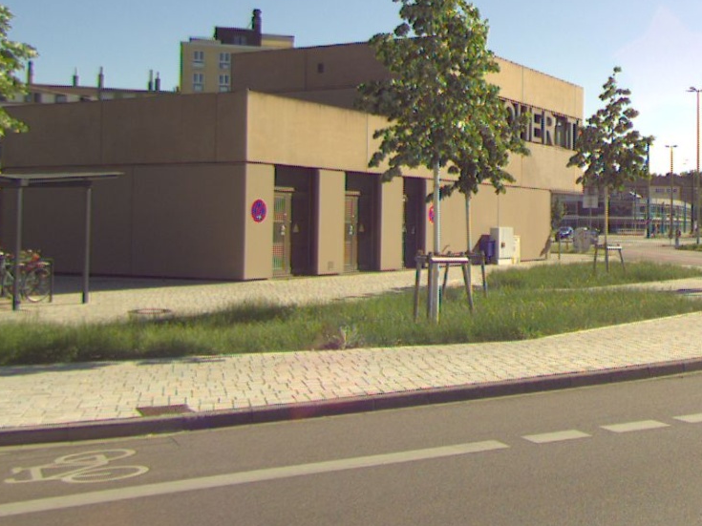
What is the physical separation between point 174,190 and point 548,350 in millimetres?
16907

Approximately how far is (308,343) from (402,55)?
180 inches

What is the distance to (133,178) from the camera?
26195 mm

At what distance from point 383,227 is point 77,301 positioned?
38.4 ft

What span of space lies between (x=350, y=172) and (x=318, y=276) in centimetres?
529

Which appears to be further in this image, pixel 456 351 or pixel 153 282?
pixel 153 282

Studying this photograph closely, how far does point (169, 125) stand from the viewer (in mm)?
25468

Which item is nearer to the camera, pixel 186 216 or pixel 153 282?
pixel 153 282

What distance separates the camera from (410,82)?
43.1 ft

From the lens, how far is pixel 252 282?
22510mm

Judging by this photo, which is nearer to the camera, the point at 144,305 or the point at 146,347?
the point at 146,347

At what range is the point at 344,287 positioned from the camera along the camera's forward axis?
2172 cm

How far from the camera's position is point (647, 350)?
31.3 feet

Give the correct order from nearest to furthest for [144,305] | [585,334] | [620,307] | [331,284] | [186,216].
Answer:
[585,334] < [620,307] < [144,305] < [331,284] < [186,216]

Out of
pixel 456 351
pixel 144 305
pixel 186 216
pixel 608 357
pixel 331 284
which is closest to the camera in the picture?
pixel 608 357

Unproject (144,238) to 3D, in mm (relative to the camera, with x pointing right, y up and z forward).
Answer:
(-5190, 657, 26055)

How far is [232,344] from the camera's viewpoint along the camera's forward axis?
11872mm

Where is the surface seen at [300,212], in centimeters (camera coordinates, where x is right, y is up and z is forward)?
(-128, 133, 2637)

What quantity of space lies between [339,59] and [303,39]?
173cm

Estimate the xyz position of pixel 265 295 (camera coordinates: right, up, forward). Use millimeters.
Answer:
(-1558, -583, 19041)

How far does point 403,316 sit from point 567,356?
3.19 meters

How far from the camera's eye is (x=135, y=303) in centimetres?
1908

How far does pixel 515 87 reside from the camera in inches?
1425
